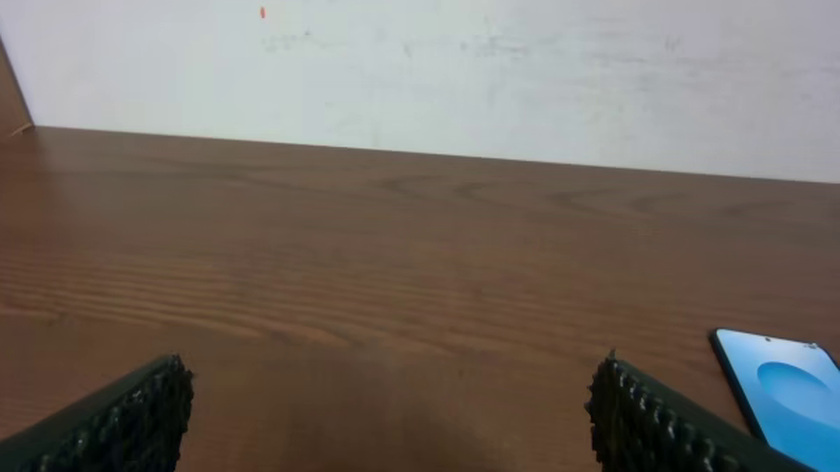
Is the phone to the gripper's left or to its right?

right

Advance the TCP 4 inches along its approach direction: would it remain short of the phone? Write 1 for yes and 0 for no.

1

